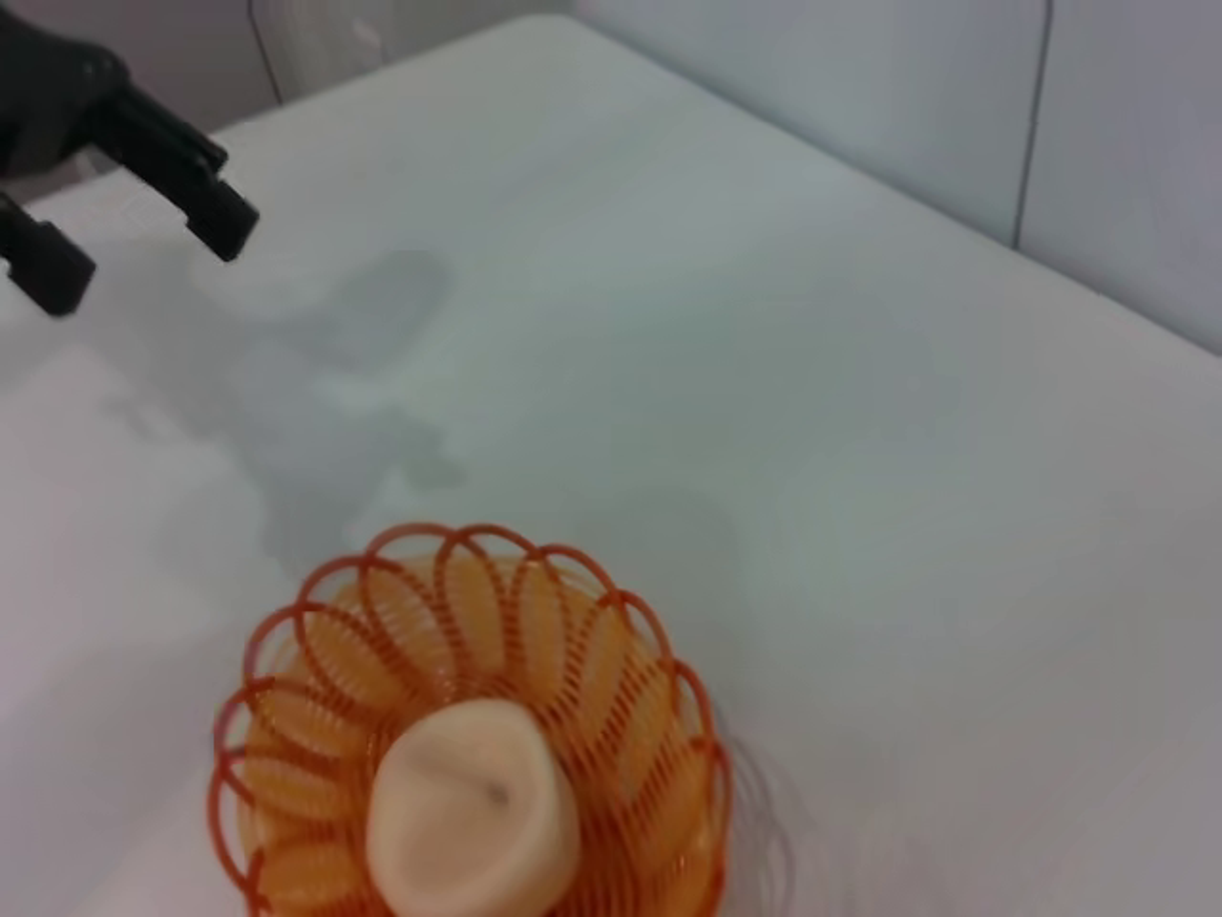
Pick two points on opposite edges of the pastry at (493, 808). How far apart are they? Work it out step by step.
Actual size ≈ 5.7 cm
Edge pixels: (369, 808), (577, 808)
Size in the image = 577 − 369 = 208 px
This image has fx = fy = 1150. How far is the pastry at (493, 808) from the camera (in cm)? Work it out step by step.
Depth = focal length × actual size / size in the image = 1150 × 5.7 / 208 = 31.5 cm
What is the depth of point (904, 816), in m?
0.35
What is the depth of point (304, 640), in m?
0.37
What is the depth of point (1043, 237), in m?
0.54
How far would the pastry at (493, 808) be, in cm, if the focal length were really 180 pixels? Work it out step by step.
Depth = focal length × actual size / size in the image = 180 × 5.7 / 208 = 4.9 cm
